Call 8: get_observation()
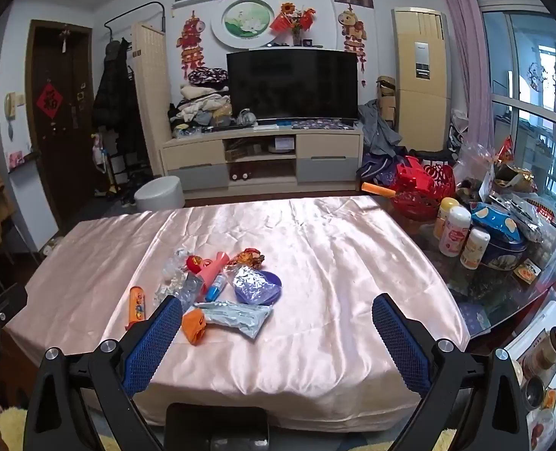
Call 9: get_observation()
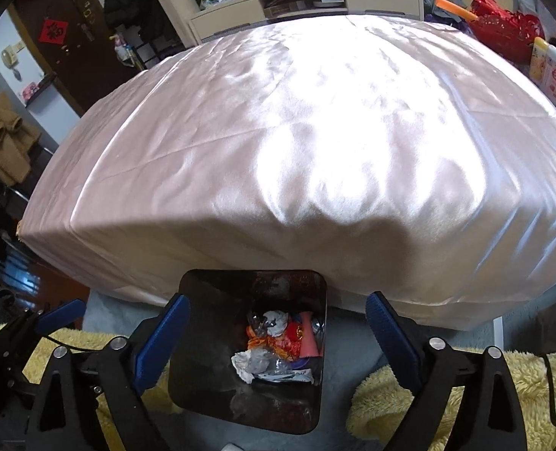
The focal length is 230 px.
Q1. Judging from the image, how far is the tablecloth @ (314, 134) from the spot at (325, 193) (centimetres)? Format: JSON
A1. {"answer_cm": 5.0}

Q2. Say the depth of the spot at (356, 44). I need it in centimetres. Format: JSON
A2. {"answer_cm": 22.8}

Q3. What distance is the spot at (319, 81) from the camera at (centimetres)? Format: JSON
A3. {"answer_cm": 18.6}

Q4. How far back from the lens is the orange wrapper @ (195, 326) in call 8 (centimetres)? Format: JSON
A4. {"answer_cm": 29.2}

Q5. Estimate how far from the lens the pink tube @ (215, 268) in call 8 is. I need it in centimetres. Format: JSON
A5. {"answer_cm": 40.4}

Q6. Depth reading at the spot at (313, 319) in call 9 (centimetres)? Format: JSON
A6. {"answer_cm": 42.1}

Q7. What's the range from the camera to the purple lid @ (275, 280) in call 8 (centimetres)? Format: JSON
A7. {"answer_cm": 38.1}

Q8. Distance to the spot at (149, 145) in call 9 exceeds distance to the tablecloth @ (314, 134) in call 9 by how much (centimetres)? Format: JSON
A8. {"answer_cm": 5.7}

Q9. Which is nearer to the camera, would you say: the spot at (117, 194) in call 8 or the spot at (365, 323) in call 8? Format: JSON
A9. {"answer": "spot at (365, 323) in call 8"}

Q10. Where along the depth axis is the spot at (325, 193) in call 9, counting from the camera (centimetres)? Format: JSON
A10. {"answer_cm": 12.2}

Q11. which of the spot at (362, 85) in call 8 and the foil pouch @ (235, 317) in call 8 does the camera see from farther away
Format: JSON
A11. {"answer": "spot at (362, 85) in call 8"}

